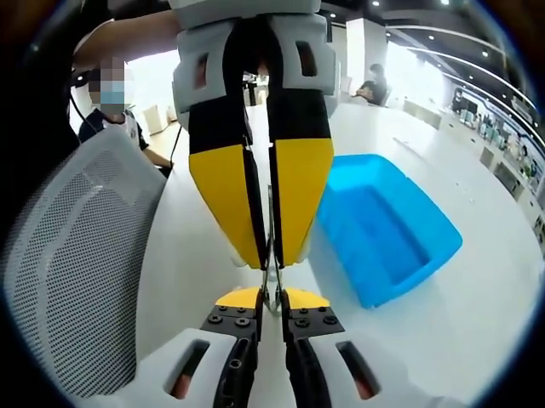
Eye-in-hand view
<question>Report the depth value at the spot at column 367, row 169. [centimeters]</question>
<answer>approx. 22.1 centimeters</answer>
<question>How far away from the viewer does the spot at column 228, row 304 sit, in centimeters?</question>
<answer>approx. 8.1 centimeters</answer>
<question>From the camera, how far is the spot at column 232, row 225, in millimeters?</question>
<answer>approx. 63 millimeters</answer>
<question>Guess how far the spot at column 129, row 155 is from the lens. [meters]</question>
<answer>approx. 0.217 meters</answer>
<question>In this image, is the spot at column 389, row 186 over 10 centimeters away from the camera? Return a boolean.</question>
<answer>true</answer>
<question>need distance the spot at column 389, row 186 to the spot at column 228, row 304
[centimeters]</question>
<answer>approx. 22.9 centimeters</answer>
